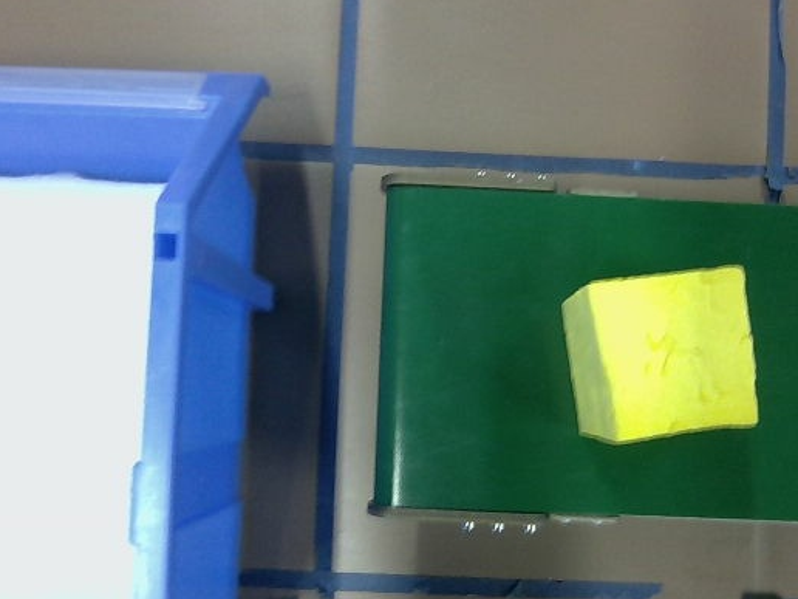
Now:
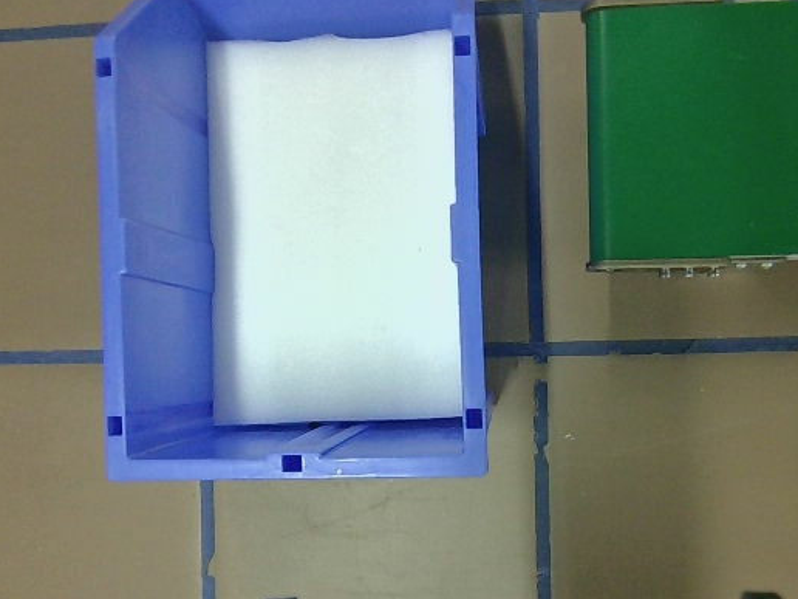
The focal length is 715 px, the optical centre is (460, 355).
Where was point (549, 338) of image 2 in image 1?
[339, 567]
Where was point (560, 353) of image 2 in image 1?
[351, 588]
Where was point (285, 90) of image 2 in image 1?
[3, 239]
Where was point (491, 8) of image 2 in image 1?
[295, 153]
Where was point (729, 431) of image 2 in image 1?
out of view
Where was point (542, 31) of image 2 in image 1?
[355, 186]
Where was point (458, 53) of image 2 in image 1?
[161, 255]
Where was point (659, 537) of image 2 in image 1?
out of view
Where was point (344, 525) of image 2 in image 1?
out of view
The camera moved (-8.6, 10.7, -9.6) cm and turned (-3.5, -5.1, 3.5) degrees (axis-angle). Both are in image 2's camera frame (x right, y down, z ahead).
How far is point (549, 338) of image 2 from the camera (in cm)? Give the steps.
Same point in image 1: (339, 567)
Lens distortion: small
Corrected for the turn = (339, 567) rotated by (3.5, 5.1, -3.5) degrees = (417, 523)
Parallax in y = 523 - 338 = 185 px
Pixels from centre = 523 - 355 = 168 px
Depth = (focal length * move down - pixels from centre * move ahead) / parallax = (715 * 10.7 - 168 * (-9.6)) / 185 = (7650.5 - (-1612.8)) / 185 = 9263.3 / 185 = 50.1 cm
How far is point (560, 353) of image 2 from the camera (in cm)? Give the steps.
Same point in image 1: (351, 588)
Lens distortion: small
Corrected for the turn = (351, 588) rotated by (3.5, 5.1, -3.5) degrees = (429, 543)
Parallax in y = 543 - 353 = 190 px
Pixels from centre = 543 - 355 = 188 px
Depth = (focal length * move down - pixels from centre * move ahead) / parallax = (715 * 10.7 - 188 * (-9.6)) / 190 = (7650.5 - (-1804.8)) / 190 = 9455.3 / 190 = 49.8 cm
